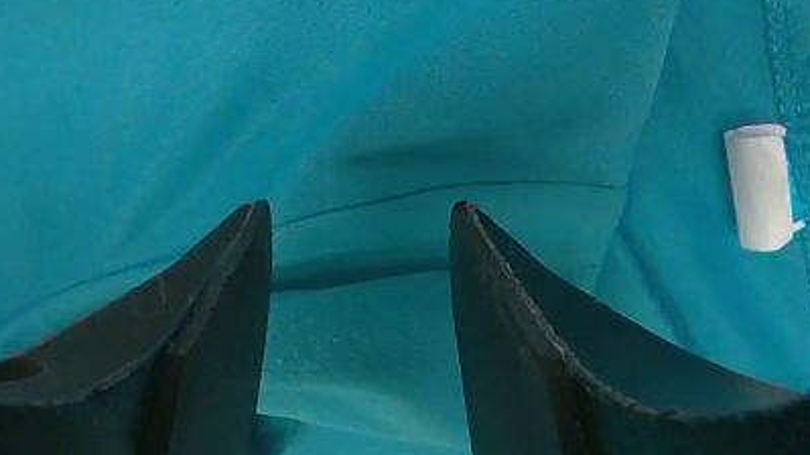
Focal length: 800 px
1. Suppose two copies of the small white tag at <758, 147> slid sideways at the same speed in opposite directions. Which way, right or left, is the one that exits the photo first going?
Right
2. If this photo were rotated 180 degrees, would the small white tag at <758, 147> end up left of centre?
Yes
